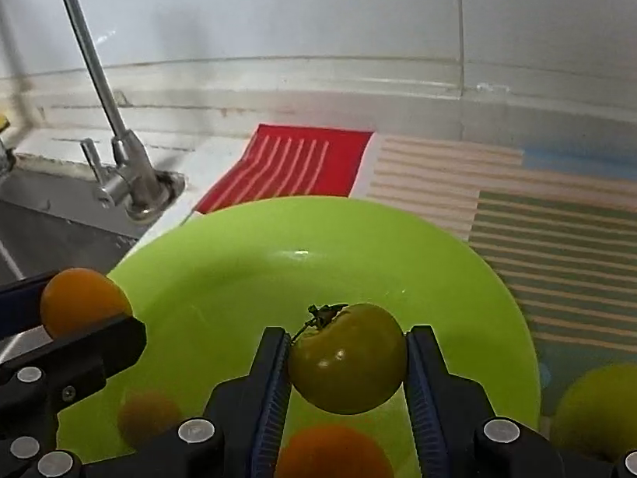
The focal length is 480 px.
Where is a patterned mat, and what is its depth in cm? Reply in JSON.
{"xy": [573, 220], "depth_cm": 24.6}
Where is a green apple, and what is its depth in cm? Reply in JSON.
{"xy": [621, 412], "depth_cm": 12.3}
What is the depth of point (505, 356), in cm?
17.4
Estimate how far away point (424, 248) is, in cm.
22.7
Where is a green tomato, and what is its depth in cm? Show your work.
Location: (345, 367)
Edge pixels: (302, 397), (399, 325)
Span in pixels = √((399 - 302)² + (397 - 325)²) = 121 px
Real span ≈ 2.8 cm
Depth = focal length · real span / span in pixels = 480 · 2.8 / 121 = 11.1 cm
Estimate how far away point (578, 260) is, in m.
0.227
